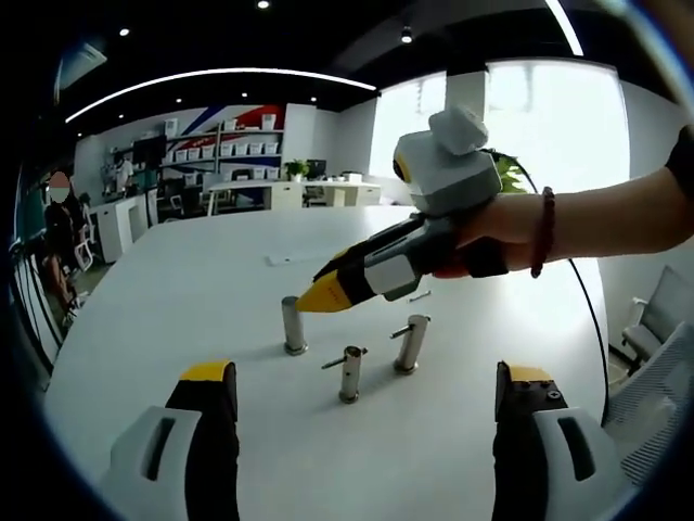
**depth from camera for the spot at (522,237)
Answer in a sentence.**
The z-distance from the camera to the spot at (522,237) is 13.4 cm.

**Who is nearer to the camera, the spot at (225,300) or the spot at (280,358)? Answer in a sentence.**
Of the spot at (280,358) and the spot at (225,300), the one nearer the lens is the spot at (280,358).

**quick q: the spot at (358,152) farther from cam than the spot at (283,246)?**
yep

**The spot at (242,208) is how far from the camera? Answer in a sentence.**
The camera sees the spot at (242,208) at a depth of 406.7 cm.

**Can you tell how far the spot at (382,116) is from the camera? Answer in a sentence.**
Along the camera's viewing axis, the spot at (382,116) is 367.6 cm out.

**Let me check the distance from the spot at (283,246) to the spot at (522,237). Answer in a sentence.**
Between the spot at (283,246) and the spot at (522,237), the distance is 50.0 cm.

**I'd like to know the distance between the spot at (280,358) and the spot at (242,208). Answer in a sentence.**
The estimated distance from the spot at (242,208) to the spot at (280,358) is 464.0 cm.

